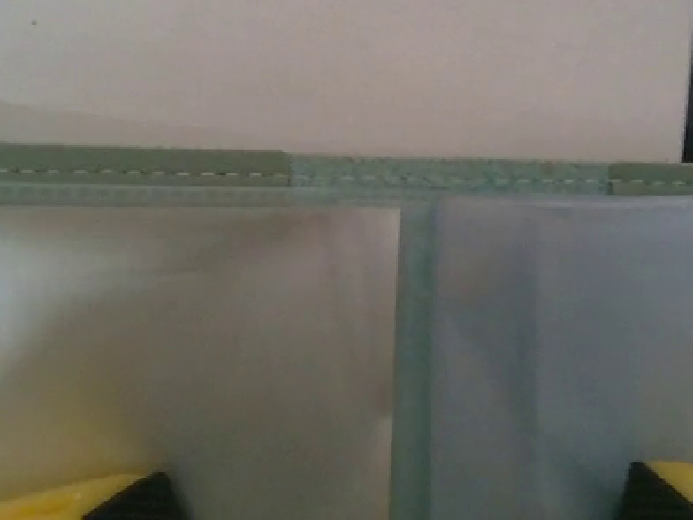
Q1. depth from camera for pixel (x=497, y=306)
I need it in centimeters. Number only.
A1. 9.2

Q2. Could you estimate how far pixel (x=227, y=131) is from the camera? I need it in centimeters. Number only.
A2. 9.0

Q3. Judging from the image, how far is pixel (x=407, y=151) from pixel (x=343, y=437)? I need it in centimeters. Number only.
A3. 3.8

